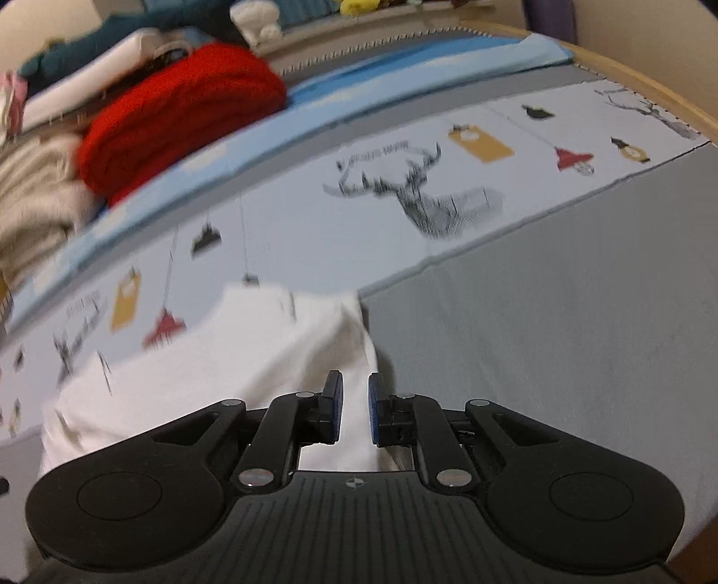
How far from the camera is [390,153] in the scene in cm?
49.0

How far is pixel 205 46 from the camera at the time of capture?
0.665 m

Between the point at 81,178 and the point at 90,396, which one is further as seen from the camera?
the point at 81,178

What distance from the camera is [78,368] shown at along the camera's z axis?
399mm

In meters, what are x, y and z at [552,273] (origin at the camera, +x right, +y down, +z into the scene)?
(0.193, -0.028, 0.291)

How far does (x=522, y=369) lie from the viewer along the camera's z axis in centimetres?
24.7

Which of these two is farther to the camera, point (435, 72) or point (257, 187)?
point (435, 72)

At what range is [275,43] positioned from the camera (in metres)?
0.971

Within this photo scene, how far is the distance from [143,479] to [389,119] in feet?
2.160

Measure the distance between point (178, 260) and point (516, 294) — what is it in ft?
1.551

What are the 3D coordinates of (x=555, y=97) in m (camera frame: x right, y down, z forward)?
(0.412, -0.423, 0.511)

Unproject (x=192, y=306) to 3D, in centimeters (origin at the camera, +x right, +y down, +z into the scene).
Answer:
(-21.3, 0.6, 40.1)

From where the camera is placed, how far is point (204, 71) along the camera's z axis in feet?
1.936

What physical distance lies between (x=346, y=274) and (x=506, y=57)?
2.496 feet

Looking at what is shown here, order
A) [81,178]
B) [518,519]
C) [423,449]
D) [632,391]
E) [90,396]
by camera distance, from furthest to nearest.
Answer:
1. [81,178]
2. [90,396]
3. [632,391]
4. [423,449]
5. [518,519]

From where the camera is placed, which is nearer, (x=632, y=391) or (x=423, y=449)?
(x=423, y=449)

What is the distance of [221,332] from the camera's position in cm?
35.0

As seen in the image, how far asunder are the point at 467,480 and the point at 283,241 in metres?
0.405

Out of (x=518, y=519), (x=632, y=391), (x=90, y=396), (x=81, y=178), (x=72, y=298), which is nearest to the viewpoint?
(x=518, y=519)

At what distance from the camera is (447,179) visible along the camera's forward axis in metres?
0.416

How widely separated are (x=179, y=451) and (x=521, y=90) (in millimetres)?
795

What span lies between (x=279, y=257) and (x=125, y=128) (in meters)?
0.615

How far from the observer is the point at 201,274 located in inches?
17.20
